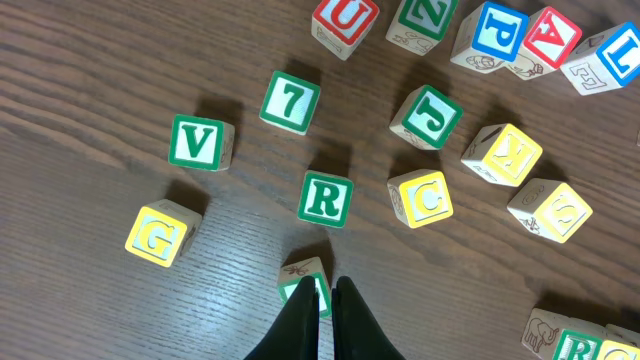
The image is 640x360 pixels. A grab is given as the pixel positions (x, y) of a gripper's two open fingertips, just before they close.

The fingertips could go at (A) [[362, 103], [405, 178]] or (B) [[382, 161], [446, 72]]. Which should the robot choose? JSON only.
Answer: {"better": "B", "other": "slips"}

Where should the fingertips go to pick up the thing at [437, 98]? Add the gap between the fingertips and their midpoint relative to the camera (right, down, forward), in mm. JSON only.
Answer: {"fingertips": [[386, 99], [451, 141]], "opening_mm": 53, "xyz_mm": [66, -40, 221]}

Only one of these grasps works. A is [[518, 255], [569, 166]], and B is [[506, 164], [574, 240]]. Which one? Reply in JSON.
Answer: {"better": "A", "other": "blocked"}

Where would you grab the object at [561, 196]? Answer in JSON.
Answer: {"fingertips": [[509, 240], [569, 176]]}

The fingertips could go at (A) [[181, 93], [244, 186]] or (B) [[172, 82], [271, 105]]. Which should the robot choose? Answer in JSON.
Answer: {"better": "A", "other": "misses"}

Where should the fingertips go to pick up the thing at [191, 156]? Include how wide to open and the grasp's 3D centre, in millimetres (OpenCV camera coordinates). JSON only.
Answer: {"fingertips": [[168, 136], [248, 151]], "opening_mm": 53, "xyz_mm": [-75, -24, 214]}

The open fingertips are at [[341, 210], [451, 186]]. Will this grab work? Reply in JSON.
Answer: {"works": false, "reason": "blocked"}

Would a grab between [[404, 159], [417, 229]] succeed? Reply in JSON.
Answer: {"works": true}

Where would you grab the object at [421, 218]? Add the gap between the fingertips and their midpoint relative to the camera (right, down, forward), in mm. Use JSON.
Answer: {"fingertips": [[377, 205], [449, 183]], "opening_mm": 52, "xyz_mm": [63, 10, 225]}

